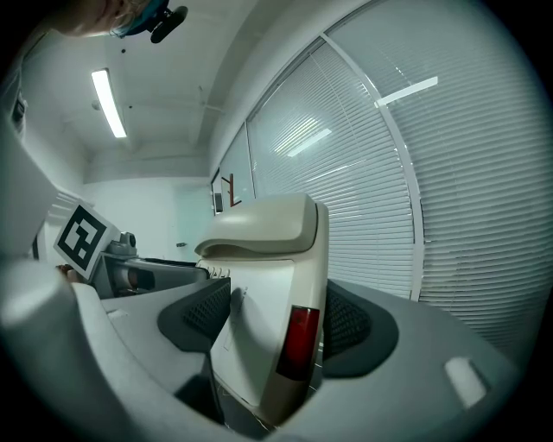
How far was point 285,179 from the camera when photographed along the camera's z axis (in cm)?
93.2

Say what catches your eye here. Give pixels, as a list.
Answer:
- telephone (268, 293)

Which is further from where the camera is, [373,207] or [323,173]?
[323,173]

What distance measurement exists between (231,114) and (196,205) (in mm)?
2145

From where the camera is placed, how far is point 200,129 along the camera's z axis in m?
2.50

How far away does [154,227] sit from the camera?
7.473ft

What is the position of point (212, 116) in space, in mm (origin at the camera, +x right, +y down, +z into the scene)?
(-1364, -2187, 2243)

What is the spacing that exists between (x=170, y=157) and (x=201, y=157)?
2.665 feet

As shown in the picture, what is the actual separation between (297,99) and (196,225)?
3.08 m

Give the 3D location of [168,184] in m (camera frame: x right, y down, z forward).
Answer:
(-2.544, -0.799, 2.538)

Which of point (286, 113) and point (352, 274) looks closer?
point (352, 274)

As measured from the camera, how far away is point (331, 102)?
575 millimetres

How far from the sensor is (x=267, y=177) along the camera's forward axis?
43.54 inches

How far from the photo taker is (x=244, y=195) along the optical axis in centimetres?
146.6

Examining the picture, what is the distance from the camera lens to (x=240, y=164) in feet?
5.03

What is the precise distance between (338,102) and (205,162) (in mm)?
3489

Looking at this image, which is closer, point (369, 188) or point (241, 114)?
point (369, 188)

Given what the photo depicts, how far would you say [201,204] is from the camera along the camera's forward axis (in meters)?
2.95
